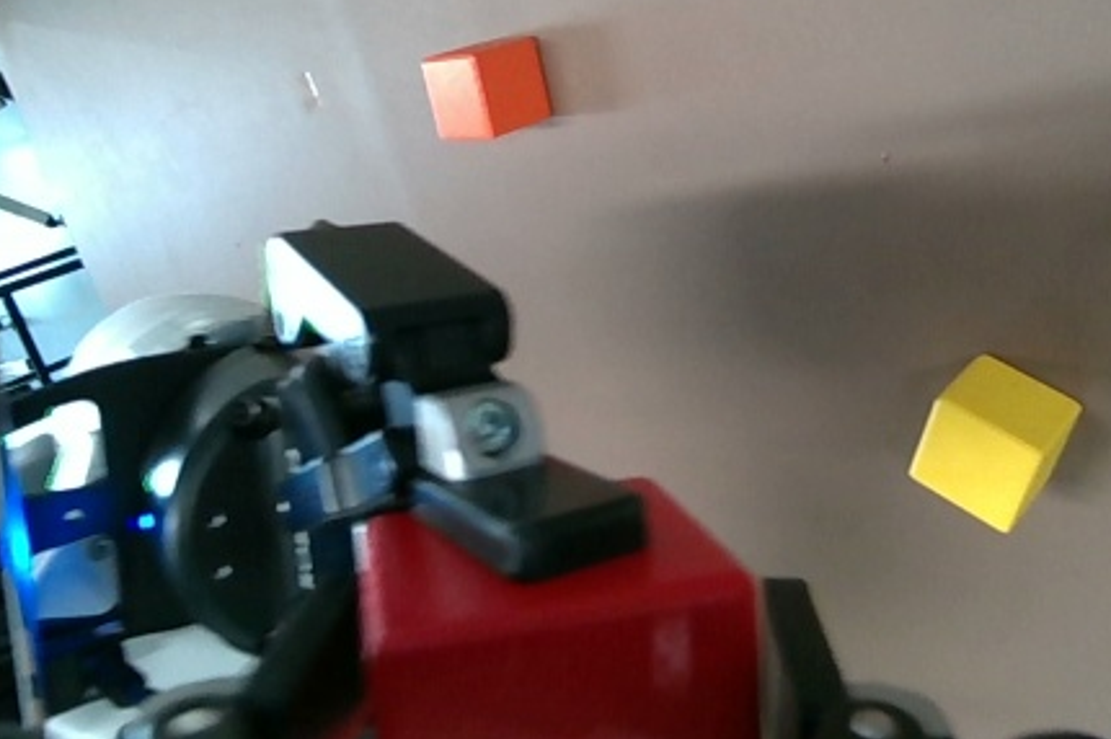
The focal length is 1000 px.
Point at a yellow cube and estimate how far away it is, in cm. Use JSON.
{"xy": [993, 443], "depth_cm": 42.5}
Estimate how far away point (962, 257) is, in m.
0.46
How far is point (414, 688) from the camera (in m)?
0.13
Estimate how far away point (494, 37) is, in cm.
62.1
